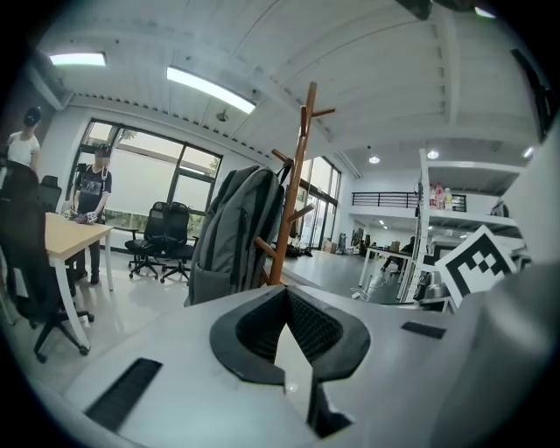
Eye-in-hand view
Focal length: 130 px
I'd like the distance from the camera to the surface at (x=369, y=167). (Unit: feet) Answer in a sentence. Relative to the camera, the surface at (x=369, y=167) sits at a depth of 18.6 feet.
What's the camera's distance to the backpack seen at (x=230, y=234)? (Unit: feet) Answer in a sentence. The distance from the camera to the backpack seen at (x=230, y=234) is 0.8 feet.
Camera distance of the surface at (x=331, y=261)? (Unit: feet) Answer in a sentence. The image puts the surface at (x=331, y=261) at a depth of 12.8 feet.
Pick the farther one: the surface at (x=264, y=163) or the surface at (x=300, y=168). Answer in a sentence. As for the surface at (x=264, y=163) and the surface at (x=300, y=168), the farther away is the surface at (x=264, y=163).
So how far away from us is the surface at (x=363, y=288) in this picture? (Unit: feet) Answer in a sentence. The camera is separated from the surface at (x=363, y=288) by 6.3 feet.
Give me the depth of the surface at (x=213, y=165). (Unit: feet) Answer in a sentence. In camera coordinates, the surface at (x=213, y=165) has a depth of 9.3 feet.
